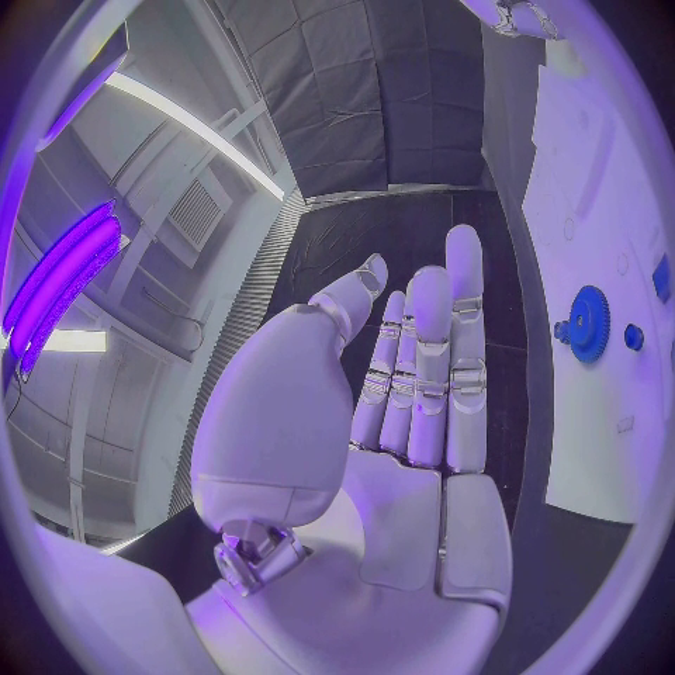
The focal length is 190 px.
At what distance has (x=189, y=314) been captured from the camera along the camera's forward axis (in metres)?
1.44

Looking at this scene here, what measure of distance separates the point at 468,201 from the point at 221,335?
180.3cm

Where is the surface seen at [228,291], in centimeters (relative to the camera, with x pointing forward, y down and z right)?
(141.1, -31.4, -94.4)

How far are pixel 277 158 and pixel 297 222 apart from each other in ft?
4.96

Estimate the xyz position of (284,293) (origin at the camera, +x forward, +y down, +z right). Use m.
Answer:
(1.038, -0.206, -0.320)

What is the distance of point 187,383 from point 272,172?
7.019 ft

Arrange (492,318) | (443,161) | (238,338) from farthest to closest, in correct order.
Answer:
(238,338), (443,161), (492,318)

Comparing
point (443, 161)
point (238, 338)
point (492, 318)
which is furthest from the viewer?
point (238, 338)

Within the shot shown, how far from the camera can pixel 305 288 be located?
989 mm

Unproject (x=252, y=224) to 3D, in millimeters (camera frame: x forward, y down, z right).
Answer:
(1597, -885, -858)

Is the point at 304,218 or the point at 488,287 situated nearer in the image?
the point at 488,287

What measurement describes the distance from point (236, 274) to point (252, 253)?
0.19 metres

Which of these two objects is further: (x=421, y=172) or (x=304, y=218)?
(x=304, y=218)

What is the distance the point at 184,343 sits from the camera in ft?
4.55

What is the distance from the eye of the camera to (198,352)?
1.33 m

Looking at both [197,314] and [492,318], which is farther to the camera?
[197,314]

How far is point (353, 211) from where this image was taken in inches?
42.87

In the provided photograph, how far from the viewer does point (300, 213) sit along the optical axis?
132.5 cm

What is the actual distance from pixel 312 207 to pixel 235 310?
2.734ft

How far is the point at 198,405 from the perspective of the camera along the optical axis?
3.698ft

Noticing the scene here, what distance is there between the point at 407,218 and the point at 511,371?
0.79m

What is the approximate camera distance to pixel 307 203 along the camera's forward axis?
1309 millimetres

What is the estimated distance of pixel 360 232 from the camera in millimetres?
1001
